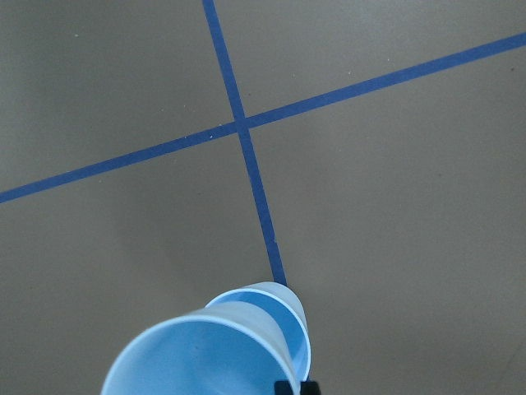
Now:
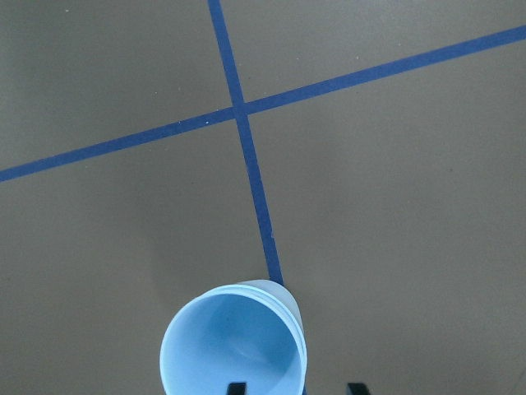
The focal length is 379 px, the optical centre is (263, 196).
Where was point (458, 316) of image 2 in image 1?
[449, 310]
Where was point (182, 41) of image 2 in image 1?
[185, 61]
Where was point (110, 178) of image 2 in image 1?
[122, 192]
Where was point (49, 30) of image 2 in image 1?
[60, 54]
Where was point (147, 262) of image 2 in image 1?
[160, 269]
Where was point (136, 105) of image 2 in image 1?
[144, 122]
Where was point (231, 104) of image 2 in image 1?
[233, 119]
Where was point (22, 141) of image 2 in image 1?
[38, 158]
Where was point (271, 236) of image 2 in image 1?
[274, 241]
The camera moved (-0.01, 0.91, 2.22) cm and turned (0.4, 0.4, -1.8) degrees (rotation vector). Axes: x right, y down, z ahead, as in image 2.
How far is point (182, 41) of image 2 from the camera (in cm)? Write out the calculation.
Match in image 1: (185, 61)
Lens distortion: small
Corrected for the turn = (185, 61) rotated by (-0.4, -0.4, 1.8) degrees = (187, 61)
Parallax in y = 61 - 41 = 20 px
Pixels from centre = 61 - 196 = -135 px
Depth = (focal length * move down - pixels from centre * move ahead) / parallax = (379 * 0.91 - (-135) * 2.22) / 20 = (344.89 - (-299.7)) / 20 = 644.59 / 20 = 32.2 cm
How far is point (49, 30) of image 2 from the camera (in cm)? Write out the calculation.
Match in image 1: (60, 54)
Lens distortion: small
Corrected for the turn = (60, 54) rotated by (-0.4, -0.4, 1.8) degrees = (62, 50)
Parallax in y = 50 - 30 = 20 px
Pixels from centre = 50 - 196 = -146 px
Depth = (focal length * move down - pixels from centre * move ahead) / parallax = (379 * 0.91 - (-146) * 2.22) / 20 = (344.89 - (-324.12)) / 20 = 669.01 / 20 = 33.5 cm
